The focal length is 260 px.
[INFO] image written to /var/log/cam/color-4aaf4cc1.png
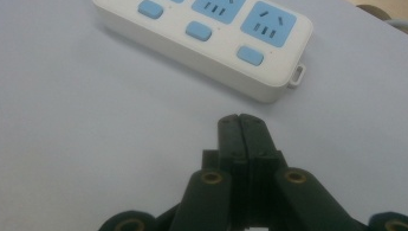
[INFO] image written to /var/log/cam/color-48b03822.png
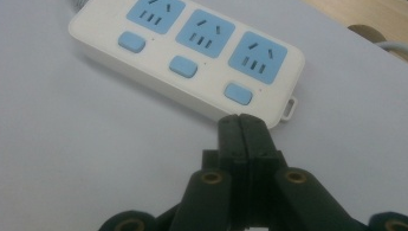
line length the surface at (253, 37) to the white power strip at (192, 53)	1.9 inches
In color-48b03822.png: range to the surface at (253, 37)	7.4 inches
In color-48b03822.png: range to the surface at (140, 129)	7.7 inches
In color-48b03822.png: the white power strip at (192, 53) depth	7.2 inches
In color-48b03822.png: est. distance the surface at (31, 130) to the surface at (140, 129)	3.1 inches
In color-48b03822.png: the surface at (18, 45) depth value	8.6 inches
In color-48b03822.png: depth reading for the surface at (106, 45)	7.3 inches
